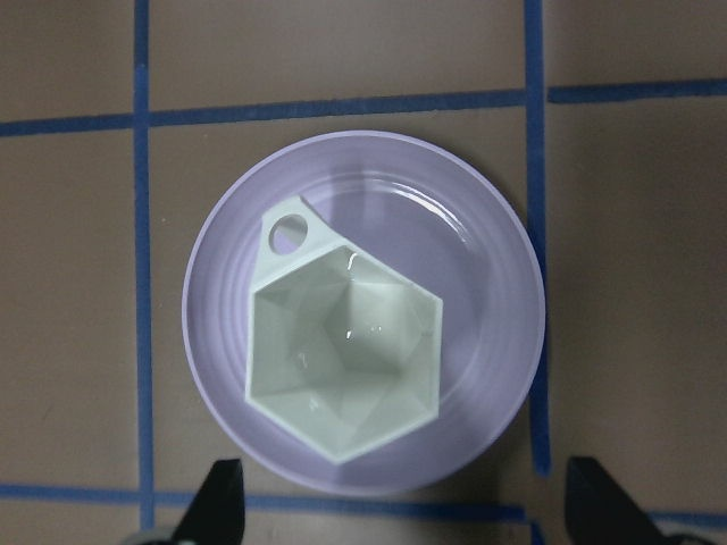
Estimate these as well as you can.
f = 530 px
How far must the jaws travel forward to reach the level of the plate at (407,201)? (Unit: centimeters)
About 14.8 cm, forward only.

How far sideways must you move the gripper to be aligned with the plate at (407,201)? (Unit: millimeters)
Roughly 11 mm right.

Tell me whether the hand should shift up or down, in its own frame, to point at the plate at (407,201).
Move the gripper up.

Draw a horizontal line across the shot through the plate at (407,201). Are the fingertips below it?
Yes.

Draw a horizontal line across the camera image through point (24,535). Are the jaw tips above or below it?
In the camera image, the jaw tips are above point (24,535).

